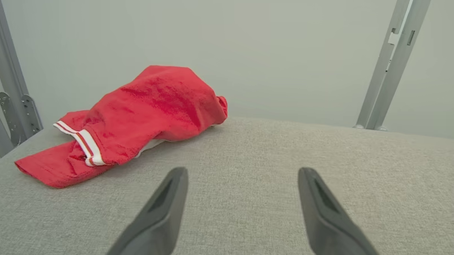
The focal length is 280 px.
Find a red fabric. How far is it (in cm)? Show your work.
Position in the image: (165, 107)
Edges: (16, 164), (208, 86)
Size in the image = sqrt((208 - 16)^2 + (164 - 86)^2) = 207 px
Physical size ≈ 23.9 cm
Depth = focal length * physical size / size in the image = 280 * 23.9 / 207 = 32.3 cm
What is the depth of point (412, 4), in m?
0.625
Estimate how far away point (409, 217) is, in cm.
27.6
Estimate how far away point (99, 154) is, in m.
0.298
